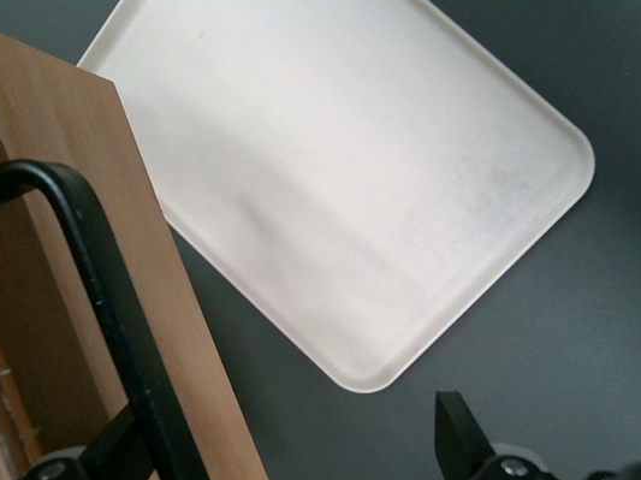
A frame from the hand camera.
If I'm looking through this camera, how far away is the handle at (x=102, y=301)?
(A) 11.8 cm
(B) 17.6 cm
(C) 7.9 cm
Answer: A
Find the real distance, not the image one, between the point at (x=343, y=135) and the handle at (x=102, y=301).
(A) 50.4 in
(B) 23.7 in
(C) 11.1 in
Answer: C
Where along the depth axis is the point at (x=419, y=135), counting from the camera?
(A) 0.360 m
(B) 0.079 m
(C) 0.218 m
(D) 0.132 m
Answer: A
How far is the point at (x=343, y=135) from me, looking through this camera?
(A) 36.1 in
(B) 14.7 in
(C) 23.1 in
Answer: B
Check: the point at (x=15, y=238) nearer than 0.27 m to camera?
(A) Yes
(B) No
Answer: A
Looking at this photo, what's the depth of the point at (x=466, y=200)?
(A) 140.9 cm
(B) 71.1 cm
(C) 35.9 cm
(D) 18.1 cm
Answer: C
